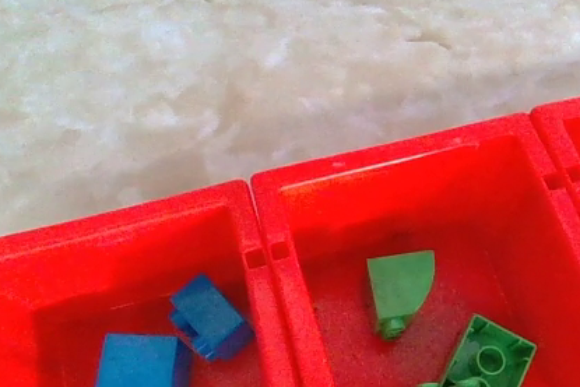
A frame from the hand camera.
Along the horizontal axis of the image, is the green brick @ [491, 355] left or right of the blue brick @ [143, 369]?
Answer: Right
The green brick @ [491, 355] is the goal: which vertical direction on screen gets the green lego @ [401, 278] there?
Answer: Down
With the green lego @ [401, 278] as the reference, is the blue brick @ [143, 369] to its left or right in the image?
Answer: Left
